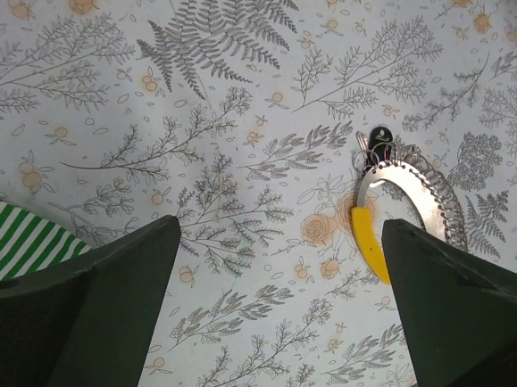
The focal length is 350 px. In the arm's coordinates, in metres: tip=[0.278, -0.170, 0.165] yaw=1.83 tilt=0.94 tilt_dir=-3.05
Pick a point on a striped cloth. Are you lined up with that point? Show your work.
Striped cloth: pixel (34, 244)
Going straight down, the gripper lands at: (240, 211)
Gap right in the image ≈ -0.154 m
Gap up in the image ≈ -0.024 m
Image right, in the arm's axes = (cos(yaw), sin(yaw)) = (cos(1.83), sin(1.83)) = (-0.256, 0.967)
Image up, in the arm's axes = (-sin(yaw), cos(yaw)) = (-0.967, -0.256)
Move = gap right · image right + gap up · image up = -0.154 · (-0.256, 0.967) + (-0.024) · (-0.967, -0.256) = (0.063, -0.143) m
Goal = tip + move = (0.278, -0.170) + (0.063, -0.143) = (0.341, -0.313) m
Length of the move = √(0.063² + (-0.143)²) = 0.156 m
Lined up (within 0.02 m)? 0.156 ≥ 0.02, so no
